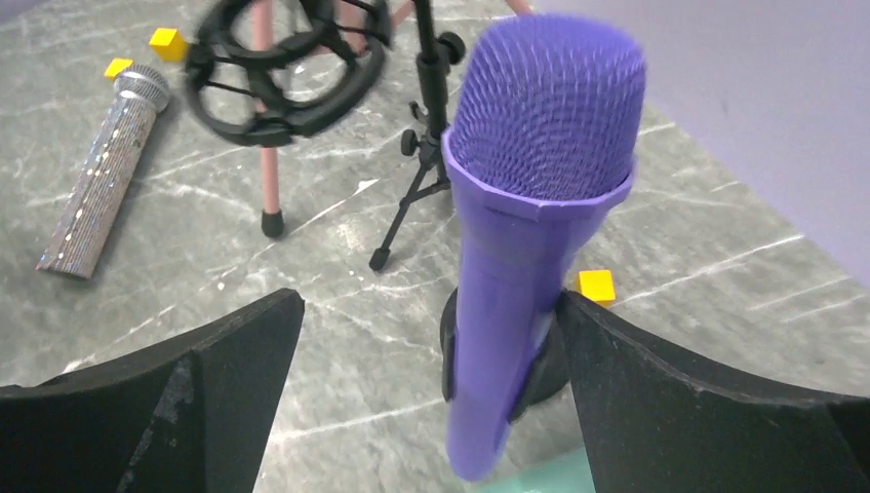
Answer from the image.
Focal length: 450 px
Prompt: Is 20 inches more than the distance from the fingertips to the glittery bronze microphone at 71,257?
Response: yes

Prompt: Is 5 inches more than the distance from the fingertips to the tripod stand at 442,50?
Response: no

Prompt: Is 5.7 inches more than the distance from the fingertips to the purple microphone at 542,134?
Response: yes

